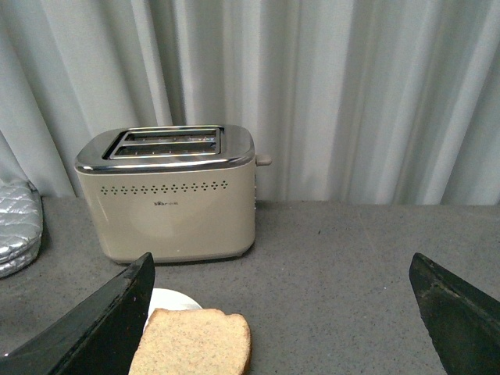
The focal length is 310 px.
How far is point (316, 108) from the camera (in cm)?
59.1
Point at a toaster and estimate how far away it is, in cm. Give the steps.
Location: (168, 196)
Opposite edges: (85, 198), (255, 190)
Size in pixels = sqrt((255 - 85)^2 + (198 - 190)^2) = 170 px
Real size: about 24.1 cm
Depth = focal length * real size / size in pixels = 310 * 24.1 / 170 = 43.9 cm
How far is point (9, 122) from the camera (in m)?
0.587
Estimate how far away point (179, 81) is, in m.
0.581
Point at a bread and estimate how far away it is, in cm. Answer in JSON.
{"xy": [196, 344], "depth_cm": 35.3}
